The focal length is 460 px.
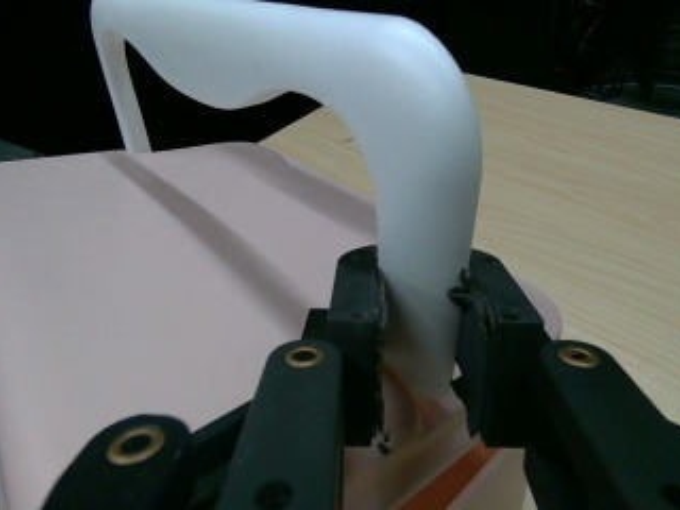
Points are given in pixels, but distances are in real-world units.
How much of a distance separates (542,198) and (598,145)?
10.7cm

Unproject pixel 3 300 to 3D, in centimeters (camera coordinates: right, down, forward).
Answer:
(-9.5, 1.3, 13.8)

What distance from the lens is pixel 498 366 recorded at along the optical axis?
72mm

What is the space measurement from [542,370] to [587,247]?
0.343 metres

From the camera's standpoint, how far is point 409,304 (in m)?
0.089

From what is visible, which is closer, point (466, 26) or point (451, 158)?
point (451, 158)

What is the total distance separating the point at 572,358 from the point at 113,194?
190mm

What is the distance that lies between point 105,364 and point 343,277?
0.201 feet

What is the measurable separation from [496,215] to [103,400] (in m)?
0.376

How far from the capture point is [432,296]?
87 millimetres

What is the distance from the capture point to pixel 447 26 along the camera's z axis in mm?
1528

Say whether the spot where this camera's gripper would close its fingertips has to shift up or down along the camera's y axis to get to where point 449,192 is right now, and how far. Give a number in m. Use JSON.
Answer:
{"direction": "up", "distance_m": 0.017}

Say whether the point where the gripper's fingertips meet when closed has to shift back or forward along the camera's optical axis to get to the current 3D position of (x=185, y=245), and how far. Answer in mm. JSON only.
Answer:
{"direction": "forward", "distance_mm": 60}

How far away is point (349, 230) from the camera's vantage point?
173mm

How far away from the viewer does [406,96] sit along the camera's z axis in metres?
0.074

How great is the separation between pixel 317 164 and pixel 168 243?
39.2 centimetres

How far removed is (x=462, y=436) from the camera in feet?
0.346

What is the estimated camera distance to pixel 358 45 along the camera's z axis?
75mm

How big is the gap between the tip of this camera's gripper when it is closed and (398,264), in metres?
0.026

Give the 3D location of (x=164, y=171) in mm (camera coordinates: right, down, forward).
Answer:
(-80, -39, 218)

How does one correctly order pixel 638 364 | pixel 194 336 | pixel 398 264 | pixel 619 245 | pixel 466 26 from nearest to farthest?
pixel 398 264, pixel 194 336, pixel 638 364, pixel 619 245, pixel 466 26

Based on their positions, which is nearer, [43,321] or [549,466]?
[549,466]

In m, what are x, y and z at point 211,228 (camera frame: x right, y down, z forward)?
(-0.048, -0.010, 0.180)

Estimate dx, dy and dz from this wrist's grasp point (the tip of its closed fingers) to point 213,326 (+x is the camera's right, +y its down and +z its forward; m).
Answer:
(-0.051, 0.013, 0.016)

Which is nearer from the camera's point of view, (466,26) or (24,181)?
(24,181)

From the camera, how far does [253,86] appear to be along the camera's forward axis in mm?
97

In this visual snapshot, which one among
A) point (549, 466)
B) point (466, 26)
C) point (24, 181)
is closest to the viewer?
point (549, 466)
